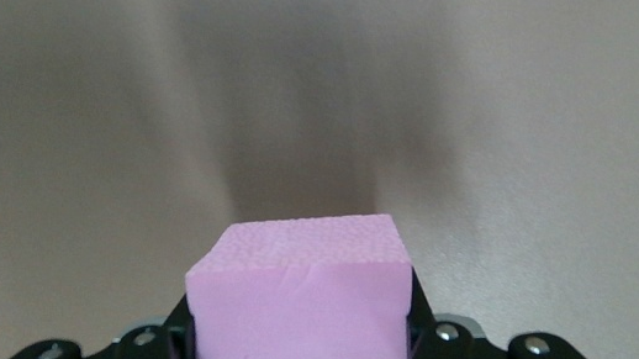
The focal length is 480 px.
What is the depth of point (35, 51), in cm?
24.0
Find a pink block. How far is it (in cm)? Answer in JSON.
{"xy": [297, 300], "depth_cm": 12.0}
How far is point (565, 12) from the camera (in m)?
0.213
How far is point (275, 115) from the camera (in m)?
0.225
